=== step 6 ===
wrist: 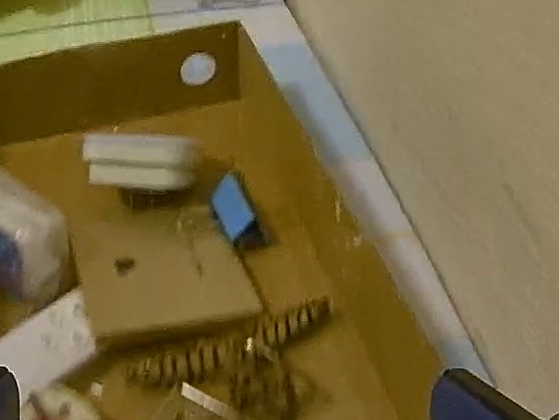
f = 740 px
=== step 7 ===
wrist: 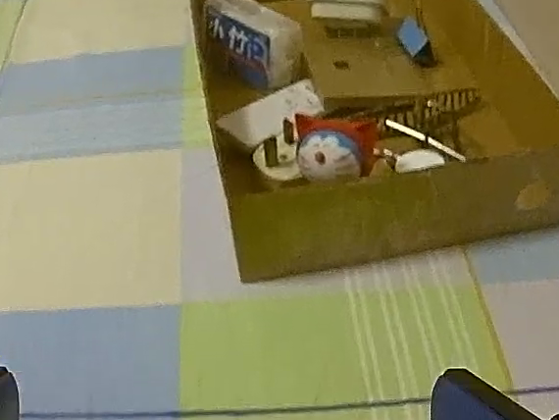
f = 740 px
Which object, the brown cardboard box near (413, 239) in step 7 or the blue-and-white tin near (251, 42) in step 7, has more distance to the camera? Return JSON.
{"value": "blue-and-white tin"}

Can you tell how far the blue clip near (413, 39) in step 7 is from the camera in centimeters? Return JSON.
{"value_cm": 55.6}

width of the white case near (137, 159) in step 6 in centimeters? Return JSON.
{"value_cm": 3.3}

